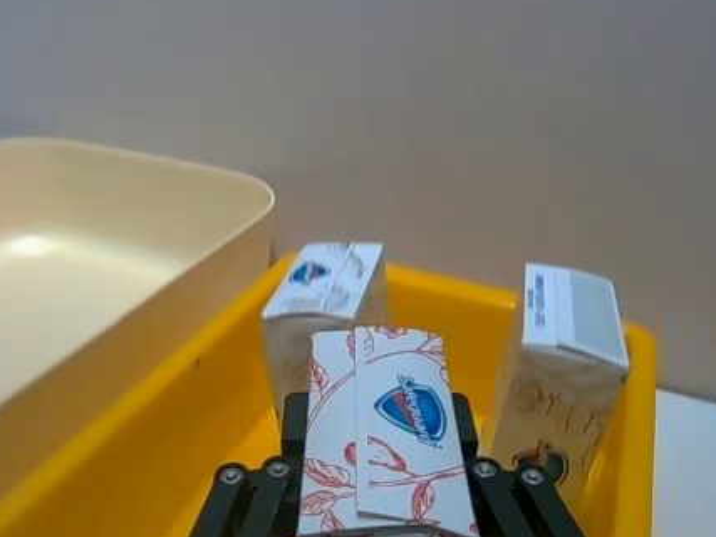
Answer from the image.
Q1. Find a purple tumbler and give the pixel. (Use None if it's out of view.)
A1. None

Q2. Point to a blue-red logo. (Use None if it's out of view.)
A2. (421, 411)

